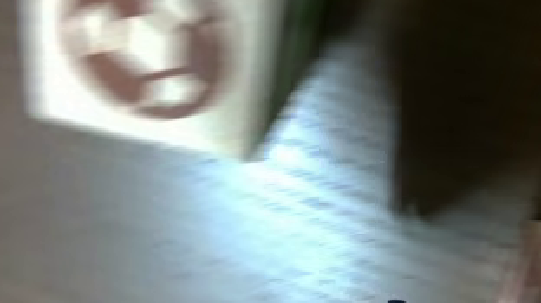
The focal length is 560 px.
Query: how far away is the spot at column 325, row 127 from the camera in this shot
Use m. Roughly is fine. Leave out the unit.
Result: 0.10
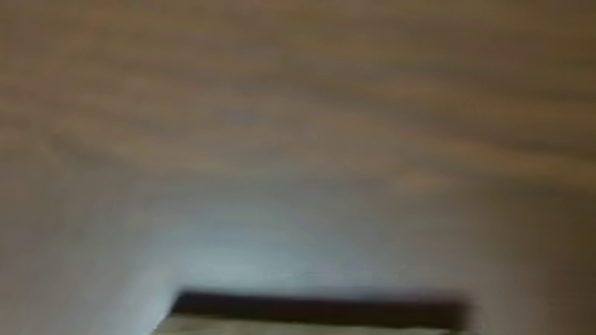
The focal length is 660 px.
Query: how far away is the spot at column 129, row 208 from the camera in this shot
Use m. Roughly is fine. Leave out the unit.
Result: 0.34
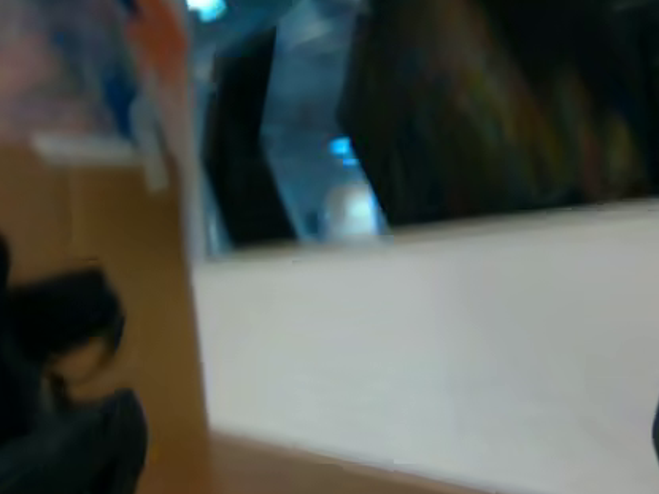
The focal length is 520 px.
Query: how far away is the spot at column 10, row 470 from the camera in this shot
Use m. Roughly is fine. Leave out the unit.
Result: 0.07
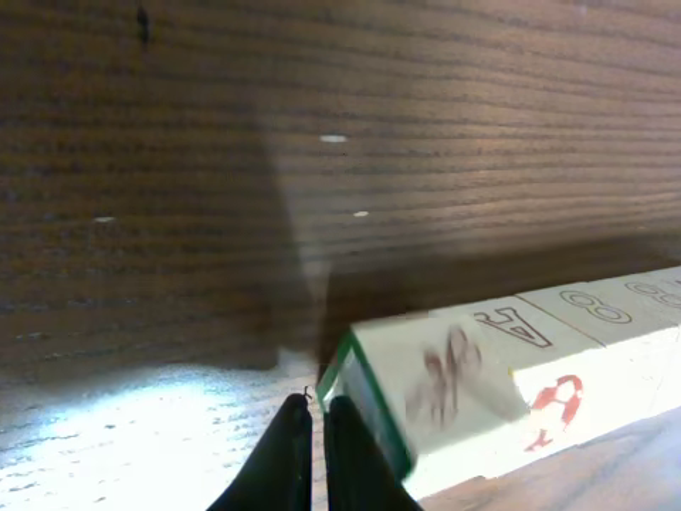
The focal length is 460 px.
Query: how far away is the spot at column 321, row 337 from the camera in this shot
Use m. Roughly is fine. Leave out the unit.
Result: 0.11
